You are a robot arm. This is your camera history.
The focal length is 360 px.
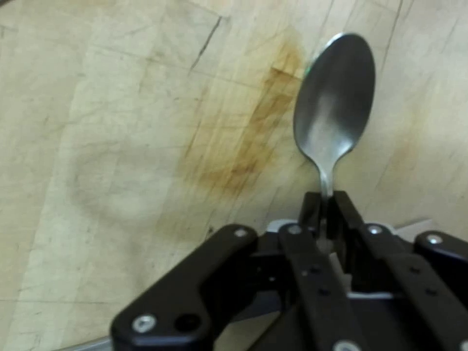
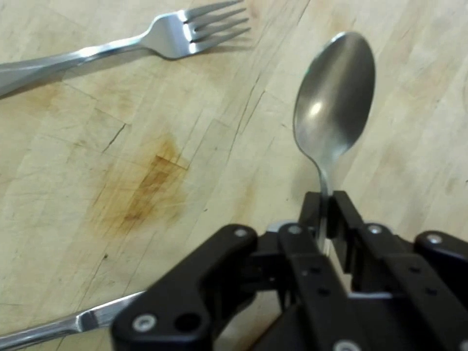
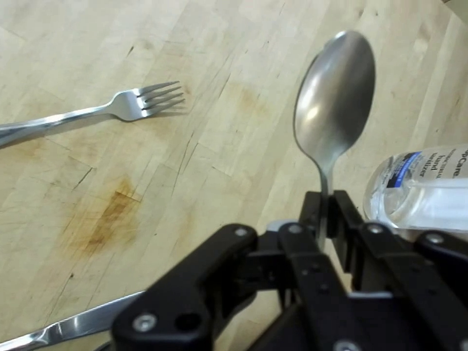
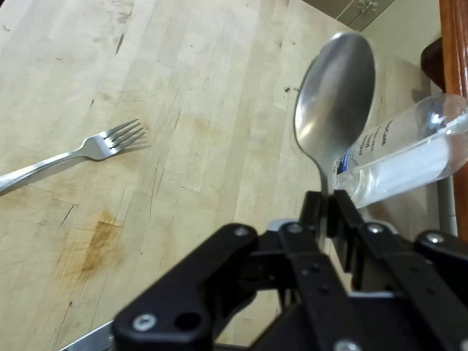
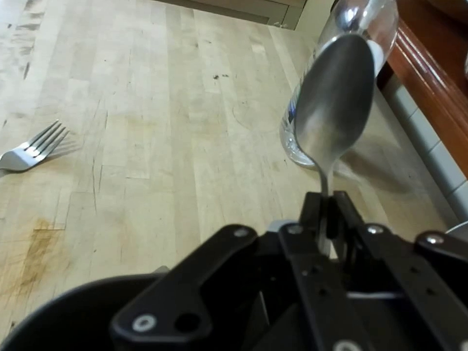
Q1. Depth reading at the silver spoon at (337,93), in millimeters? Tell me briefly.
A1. Roughly 141 millimetres from the viewpoint.

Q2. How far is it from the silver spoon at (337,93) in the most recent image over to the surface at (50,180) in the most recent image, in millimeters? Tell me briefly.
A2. Around 292 millimetres, point to point.

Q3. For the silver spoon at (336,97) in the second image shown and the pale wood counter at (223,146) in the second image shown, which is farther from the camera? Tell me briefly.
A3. The pale wood counter is the more distant one.

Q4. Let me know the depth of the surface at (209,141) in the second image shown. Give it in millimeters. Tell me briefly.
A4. 252 millimetres from the camera.

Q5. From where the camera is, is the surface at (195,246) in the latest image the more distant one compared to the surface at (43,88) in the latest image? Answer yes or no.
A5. No

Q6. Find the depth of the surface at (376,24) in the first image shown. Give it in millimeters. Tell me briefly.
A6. Depth: 148 millimetres.

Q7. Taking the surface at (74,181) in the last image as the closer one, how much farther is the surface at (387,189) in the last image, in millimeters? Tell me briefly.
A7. Looks like 110 millimetres.

